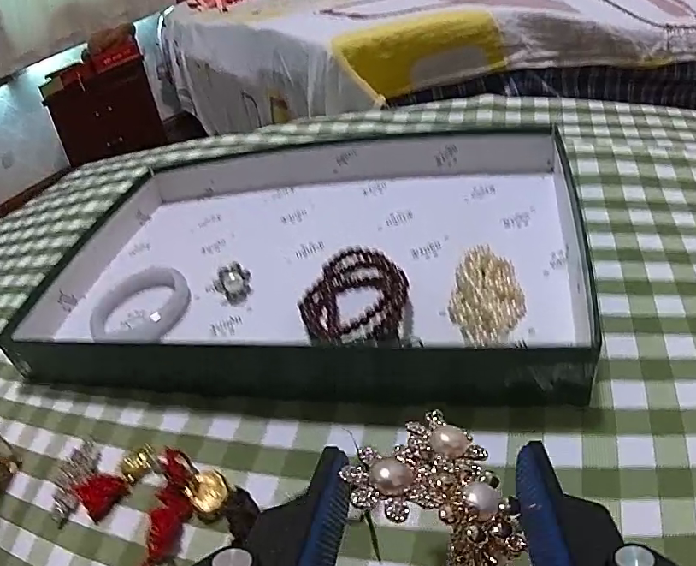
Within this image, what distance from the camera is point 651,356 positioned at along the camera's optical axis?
19.8 centimetres

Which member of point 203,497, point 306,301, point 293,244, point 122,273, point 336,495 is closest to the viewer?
point 336,495

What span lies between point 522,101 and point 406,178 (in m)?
0.22

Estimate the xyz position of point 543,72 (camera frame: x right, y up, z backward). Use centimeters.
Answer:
(24.9, 28.7, -62.4)

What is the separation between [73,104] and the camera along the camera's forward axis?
1863 millimetres

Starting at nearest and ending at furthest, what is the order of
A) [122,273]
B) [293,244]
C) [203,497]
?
[203,497] < [293,244] < [122,273]

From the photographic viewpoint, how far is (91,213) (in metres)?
0.48

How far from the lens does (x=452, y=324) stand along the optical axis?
24.0cm

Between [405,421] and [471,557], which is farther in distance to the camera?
[405,421]

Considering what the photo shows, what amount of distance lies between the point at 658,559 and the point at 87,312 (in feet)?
1.14

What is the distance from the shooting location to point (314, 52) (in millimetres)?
576

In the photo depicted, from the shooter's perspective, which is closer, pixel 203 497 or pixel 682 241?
pixel 203 497

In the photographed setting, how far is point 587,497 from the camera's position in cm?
15.7

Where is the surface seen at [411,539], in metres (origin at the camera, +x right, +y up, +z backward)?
(0.020, -0.087, -0.162)

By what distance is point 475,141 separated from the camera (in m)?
0.34

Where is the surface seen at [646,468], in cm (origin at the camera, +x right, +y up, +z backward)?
(10.7, -6.6, -15.8)

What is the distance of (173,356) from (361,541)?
0.378 ft

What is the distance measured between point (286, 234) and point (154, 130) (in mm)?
2030

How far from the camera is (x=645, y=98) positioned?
728 millimetres

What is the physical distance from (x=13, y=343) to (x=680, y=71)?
976 mm

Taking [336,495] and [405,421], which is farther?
[405,421]

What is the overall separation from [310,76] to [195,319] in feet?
1.35

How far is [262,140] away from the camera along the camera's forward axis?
51.5cm
